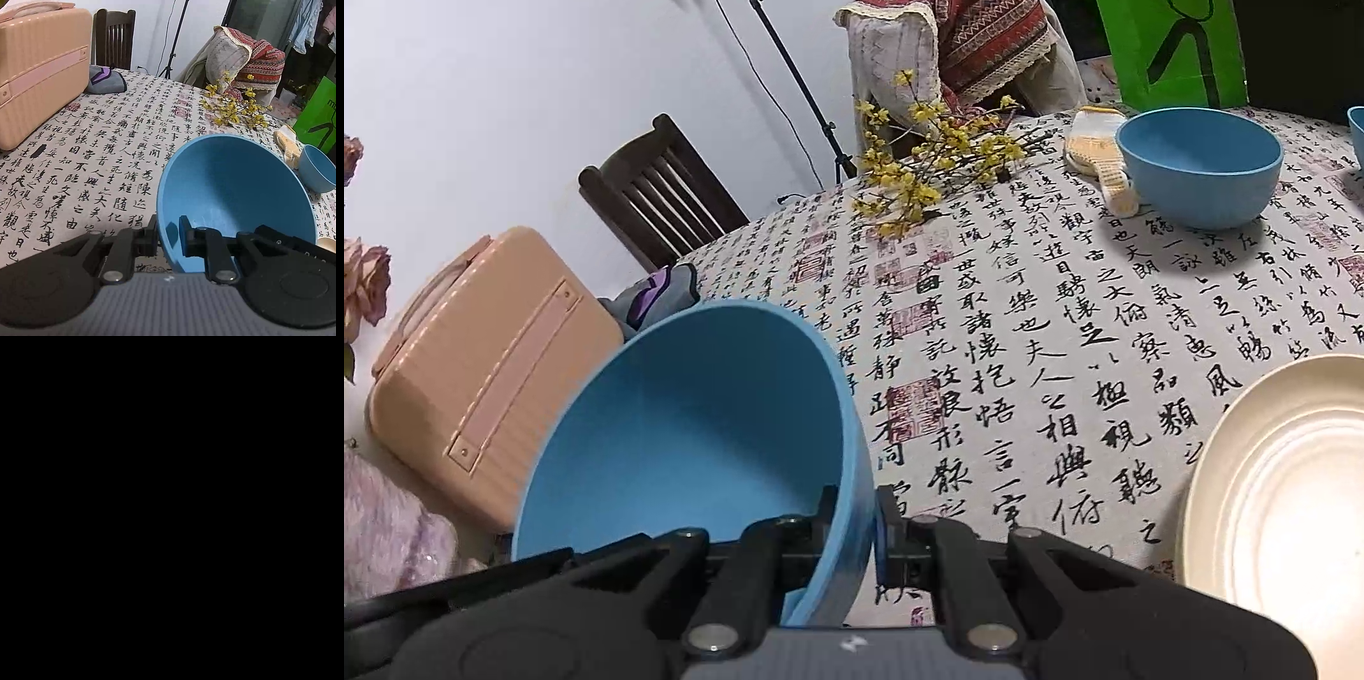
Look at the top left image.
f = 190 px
- Euclidean distance the large blue bowl @ column 234, row 186 to point column 298, row 152: 456mm.
- point column 281, row 166 depth estimate: 168mm.
- point column 73, row 44 observed depth: 313mm.
- the large blue bowl @ column 234, row 186 distance from lens: 196mm.
- point column 73, row 44–point column 222, row 68 distance: 785mm.
- point column 182, row 137 camera distance: 421mm.
